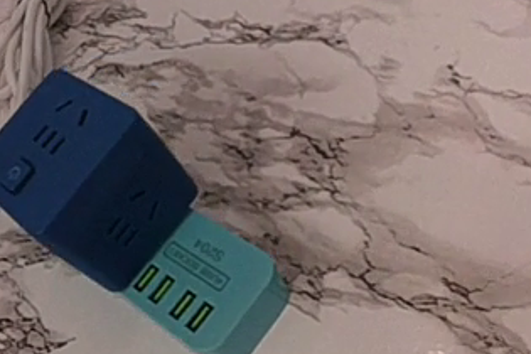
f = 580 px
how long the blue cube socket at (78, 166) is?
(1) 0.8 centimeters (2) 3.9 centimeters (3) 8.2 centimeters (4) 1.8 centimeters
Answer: (3) 8.2 centimeters
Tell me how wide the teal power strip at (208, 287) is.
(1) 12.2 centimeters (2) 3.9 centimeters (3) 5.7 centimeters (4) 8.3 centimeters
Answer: (3) 5.7 centimeters
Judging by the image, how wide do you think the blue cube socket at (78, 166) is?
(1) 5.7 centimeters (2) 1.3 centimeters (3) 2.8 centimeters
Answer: (1) 5.7 centimeters
